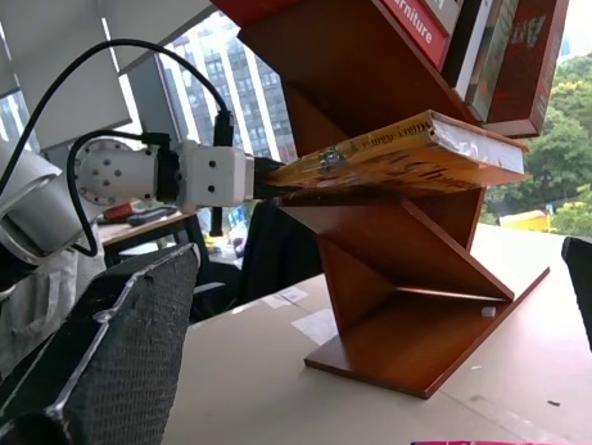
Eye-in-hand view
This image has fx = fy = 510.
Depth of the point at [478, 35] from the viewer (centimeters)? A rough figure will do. 43
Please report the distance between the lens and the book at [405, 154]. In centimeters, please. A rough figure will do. 32
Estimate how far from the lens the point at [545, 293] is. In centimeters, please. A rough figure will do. 55
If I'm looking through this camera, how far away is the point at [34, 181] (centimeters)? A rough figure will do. 42
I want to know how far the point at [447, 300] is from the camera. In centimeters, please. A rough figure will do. 58
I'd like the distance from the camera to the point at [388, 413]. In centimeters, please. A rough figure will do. 42
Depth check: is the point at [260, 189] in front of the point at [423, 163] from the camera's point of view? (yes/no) no
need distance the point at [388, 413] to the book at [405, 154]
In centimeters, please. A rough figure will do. 23
